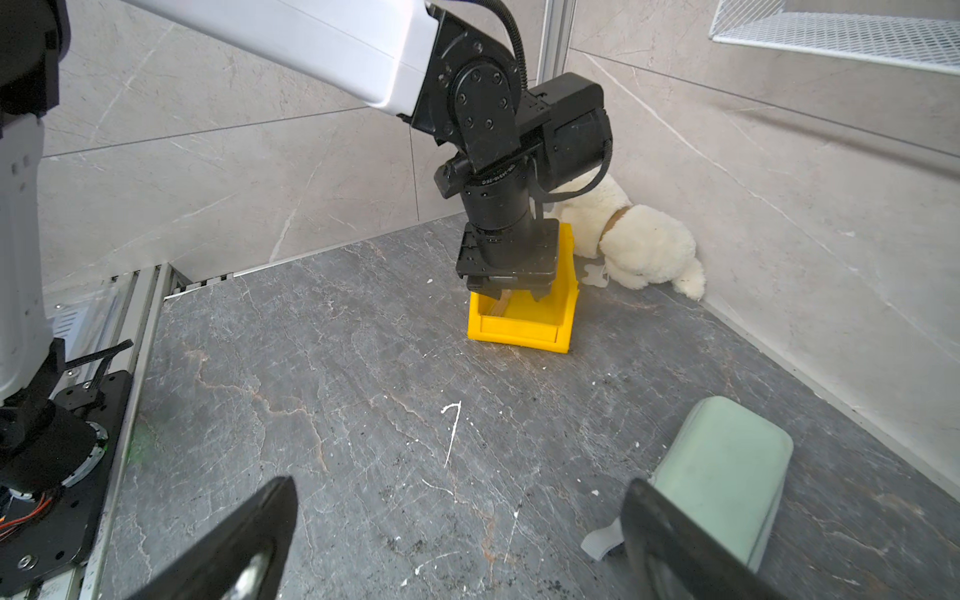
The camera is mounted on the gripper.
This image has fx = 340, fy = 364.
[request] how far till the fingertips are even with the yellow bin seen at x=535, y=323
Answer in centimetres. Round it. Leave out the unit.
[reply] 28
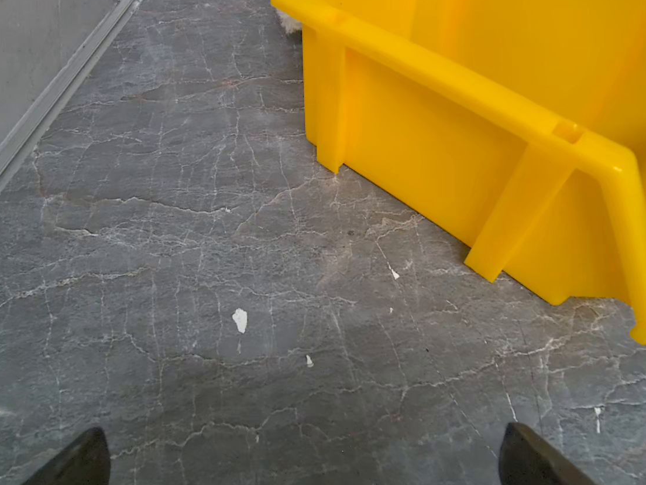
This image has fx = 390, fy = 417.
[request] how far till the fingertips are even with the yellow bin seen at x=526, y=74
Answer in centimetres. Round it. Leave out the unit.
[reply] 17
